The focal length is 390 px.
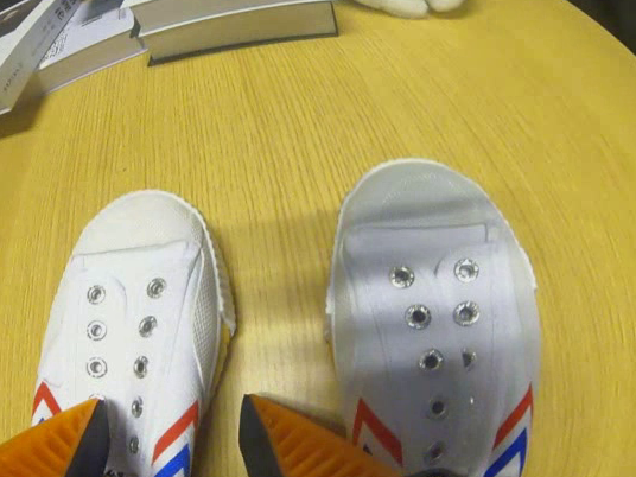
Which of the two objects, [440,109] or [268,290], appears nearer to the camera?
[268,290]

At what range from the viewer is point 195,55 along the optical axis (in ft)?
0.928

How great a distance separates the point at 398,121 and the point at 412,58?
7.8cm

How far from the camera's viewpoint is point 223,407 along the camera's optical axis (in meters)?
0.168

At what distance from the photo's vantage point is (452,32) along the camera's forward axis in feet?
0.905

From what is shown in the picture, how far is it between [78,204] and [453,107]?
269 mm

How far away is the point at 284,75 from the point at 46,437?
0.926 ft

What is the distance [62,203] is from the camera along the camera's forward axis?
0.762 ft

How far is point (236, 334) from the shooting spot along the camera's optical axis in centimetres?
18.6

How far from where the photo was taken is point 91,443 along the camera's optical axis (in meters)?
0.096

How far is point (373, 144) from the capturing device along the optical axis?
229 millimetres

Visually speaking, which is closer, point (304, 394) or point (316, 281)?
point (304, 394)

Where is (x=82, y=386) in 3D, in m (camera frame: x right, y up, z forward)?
(-0.094, -0.073, 0.131)

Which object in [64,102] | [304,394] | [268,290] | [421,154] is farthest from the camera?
[64,102]

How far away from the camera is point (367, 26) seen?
0.284 metres

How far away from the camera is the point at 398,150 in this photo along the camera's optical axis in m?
0.227

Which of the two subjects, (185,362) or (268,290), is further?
(268,290)

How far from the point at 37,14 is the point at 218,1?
0.783ft

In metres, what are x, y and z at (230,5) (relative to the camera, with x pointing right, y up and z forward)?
(-0.047, 0.205, 0.244)

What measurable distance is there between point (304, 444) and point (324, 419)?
2.43 inches

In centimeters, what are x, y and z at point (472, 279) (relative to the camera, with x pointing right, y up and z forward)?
(6.0, -1.6, 13.8)

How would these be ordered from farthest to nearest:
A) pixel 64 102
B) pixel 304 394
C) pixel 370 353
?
pixel 64 102, pixel 304 394, pixel 370 353

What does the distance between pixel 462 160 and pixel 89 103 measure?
0.972 feet
